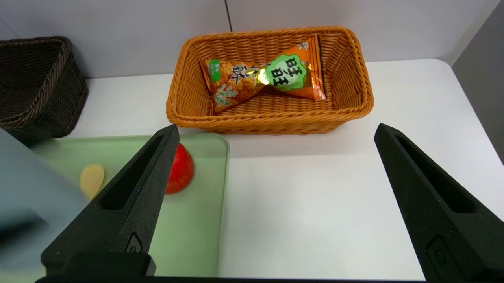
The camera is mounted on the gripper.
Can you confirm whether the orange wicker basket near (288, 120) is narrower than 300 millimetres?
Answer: Yep
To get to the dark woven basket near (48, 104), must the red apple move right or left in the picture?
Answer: left
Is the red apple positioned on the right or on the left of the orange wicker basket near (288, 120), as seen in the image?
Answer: left
